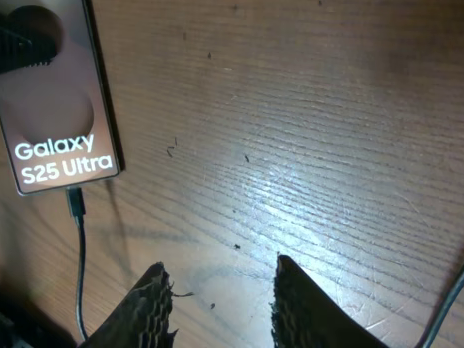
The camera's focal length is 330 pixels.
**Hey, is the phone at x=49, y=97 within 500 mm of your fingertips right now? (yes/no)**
yes

